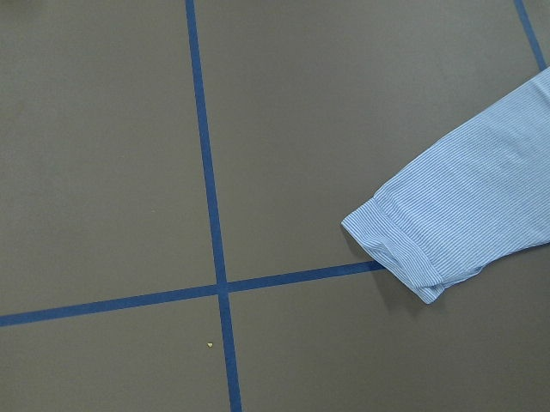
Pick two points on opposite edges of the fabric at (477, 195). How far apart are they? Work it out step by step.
Physical span ≈ 13.7 cm
Opposite edges: (441, 139), (514, 251)
Span in the image = sqrt((514 - 441)^2 + (251 - 139)^2) = 134 px
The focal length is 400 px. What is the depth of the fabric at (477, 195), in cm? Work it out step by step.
Distance from the camera = focal length * physical span / span in the image = 400 * 13.7 / 134 = 40.9 cm
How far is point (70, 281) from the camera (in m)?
0.39
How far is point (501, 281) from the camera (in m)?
0.40
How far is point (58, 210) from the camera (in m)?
0.40
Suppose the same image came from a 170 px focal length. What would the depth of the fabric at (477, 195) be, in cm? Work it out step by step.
Distance from the camera = focal length * physical span / span in the image = 170 * 13.7 / 134 = 17.4 cm
